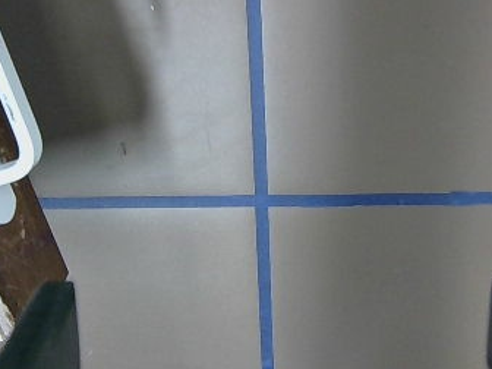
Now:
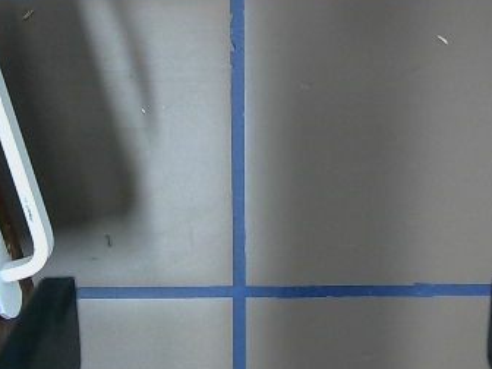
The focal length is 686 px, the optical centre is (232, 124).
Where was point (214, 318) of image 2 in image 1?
[236, 228]
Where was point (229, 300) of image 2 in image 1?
[251, 210]
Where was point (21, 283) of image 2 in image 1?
[14, 186]
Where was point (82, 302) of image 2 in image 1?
[100, 214]
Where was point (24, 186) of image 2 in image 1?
[1, 81]
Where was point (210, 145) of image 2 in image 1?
[225, 44]
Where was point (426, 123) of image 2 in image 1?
[466, 13]
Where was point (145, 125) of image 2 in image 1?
[155, 23]
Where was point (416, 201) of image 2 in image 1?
[454, 101]
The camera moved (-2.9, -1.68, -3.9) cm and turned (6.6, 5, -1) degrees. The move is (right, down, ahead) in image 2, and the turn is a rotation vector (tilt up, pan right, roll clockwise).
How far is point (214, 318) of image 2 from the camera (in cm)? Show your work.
In image 1: (236, 228)
Lens distortion: small
Without the rotation = (236, 228) rotated by (-6.6, -5, 1) degrees = (173, 311)
Parallax in x = 173 - 214 = -41 px
Pixels from centre = 173 - 232 = -59 px
Depth = (focal length * move right - pixels from centre * move ahead) / parallax = (686 * (-2.9) - (-59) * (-3.9)) / (-41) = (-1989.4 - 230.1) / (-41) = -2219.5 / (-41) = 54.1 cm
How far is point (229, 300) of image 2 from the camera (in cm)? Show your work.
In image 1: (251, 210)
Lens distortion: small
Without the rotation = (251, 210) rotated by (-6.6, -5, 1) degrees = (189, 292)
Parallax in x = 189 - 229 = -40 px
Pixels from centre = 189 - 232 = -43 px
Depth = (focal length * move right - pixels from centre * move ahead) / parallax = (686 * (-2.9) - (-43) * (-3.9)) / (-40) = (-1989.4 - 167.7) / (-40) = -2157.1 / (-40) = 53.9 cm
